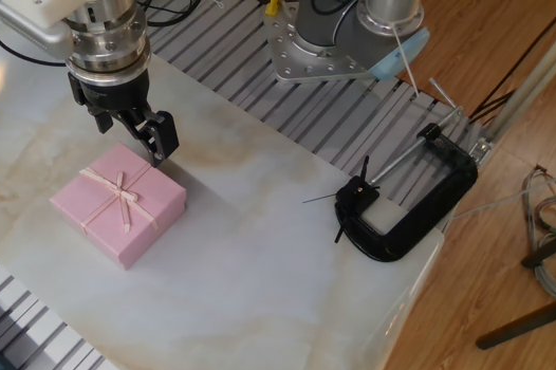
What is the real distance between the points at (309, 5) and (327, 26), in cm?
5.4
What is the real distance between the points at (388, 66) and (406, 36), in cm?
5.7
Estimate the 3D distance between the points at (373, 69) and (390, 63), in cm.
3.8
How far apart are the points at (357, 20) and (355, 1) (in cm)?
5.4
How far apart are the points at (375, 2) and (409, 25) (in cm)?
7.5
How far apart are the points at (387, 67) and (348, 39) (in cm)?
9.2
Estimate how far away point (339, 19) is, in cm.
90.1
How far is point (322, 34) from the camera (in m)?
0.953
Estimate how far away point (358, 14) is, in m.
0.851
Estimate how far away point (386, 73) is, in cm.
88.0
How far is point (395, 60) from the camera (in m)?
0.854
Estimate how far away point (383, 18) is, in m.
0.811
